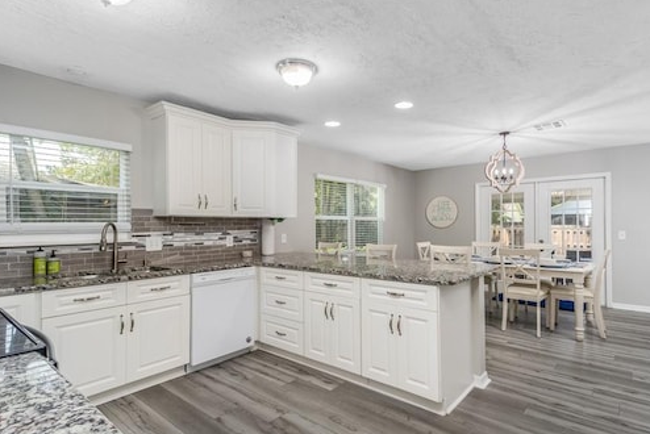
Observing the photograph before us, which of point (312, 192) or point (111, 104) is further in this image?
point (312, 192)

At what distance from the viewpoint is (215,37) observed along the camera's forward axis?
7.28ft

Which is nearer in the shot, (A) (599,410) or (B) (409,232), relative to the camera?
(A) (599,410)

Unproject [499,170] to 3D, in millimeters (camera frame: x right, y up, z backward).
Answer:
(2581, 685, -5113)

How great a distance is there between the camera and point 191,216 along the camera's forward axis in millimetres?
3513

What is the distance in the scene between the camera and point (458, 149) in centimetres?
507

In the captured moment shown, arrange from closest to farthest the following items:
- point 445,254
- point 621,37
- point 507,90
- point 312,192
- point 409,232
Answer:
point 621,37, point 507,90, point 445,254, point 312,192, point 409,232

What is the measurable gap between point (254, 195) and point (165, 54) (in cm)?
162

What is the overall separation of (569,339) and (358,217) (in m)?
3.29

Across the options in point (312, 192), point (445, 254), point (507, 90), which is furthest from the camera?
point (312, 192)

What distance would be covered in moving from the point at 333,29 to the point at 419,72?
852 mm

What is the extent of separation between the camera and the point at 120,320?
8.73 feet

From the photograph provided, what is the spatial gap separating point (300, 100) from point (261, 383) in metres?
2.41

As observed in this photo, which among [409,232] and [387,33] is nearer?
[387,33]

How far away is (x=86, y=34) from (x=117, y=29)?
9.1 inches

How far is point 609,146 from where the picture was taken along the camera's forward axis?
15.8 ft

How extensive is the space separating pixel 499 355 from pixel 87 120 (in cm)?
409

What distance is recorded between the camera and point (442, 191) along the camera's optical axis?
6611 millimetres

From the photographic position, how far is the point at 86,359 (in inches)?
98.6

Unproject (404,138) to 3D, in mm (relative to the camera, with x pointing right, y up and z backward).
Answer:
(1033, 998, -4538)

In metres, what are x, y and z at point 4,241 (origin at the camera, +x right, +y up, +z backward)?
(-2.18, -0.17, -2.63)

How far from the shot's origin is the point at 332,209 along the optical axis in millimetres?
5382

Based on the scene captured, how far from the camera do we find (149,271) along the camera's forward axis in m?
2.94
